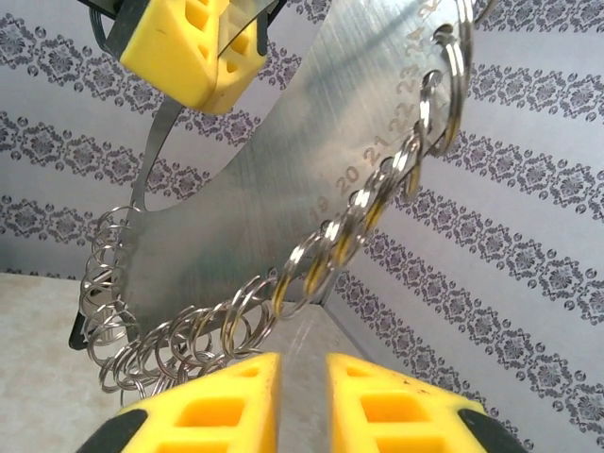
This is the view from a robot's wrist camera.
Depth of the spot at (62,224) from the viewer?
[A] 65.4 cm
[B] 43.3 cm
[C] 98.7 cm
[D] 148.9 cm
[A]
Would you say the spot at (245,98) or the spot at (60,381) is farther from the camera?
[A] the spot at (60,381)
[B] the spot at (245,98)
[B]
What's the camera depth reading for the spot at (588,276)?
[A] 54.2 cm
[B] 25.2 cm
[A]
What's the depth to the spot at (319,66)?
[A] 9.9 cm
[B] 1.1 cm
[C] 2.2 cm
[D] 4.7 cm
[A]
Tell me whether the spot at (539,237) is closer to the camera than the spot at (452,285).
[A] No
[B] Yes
[B]
